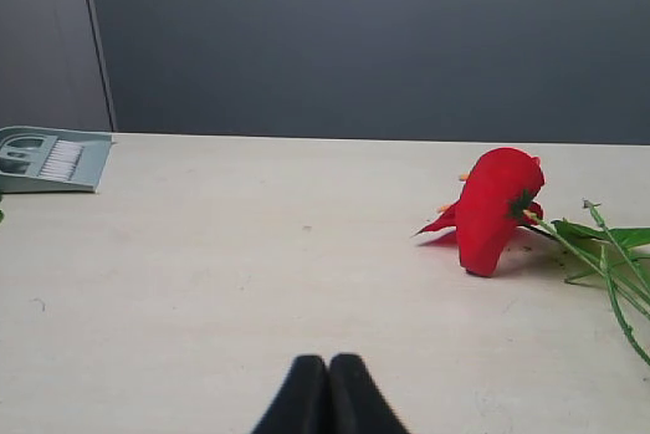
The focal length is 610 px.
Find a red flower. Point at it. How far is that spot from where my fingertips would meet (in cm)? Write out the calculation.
Where the fingertips would meet: at (328, 401), depth ≈ 12.0 cm
Red flower: at (505, 179), depth ≈ 41.5 cm
Forward = object depth - fingertip depth = 41.5 - 12.0 = 29.5 cm
Right of the fingertips ≈ 12.4 cm
Down from the fingertips ≈ -7.2 cm
Straight-line distance = √(forward² + right² + down²) = √(29.5² + 12.4² + (-7.2)²) = 32.8 cm
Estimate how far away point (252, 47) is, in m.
0.861
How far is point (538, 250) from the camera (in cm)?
48.5
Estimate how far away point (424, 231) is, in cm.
50.5
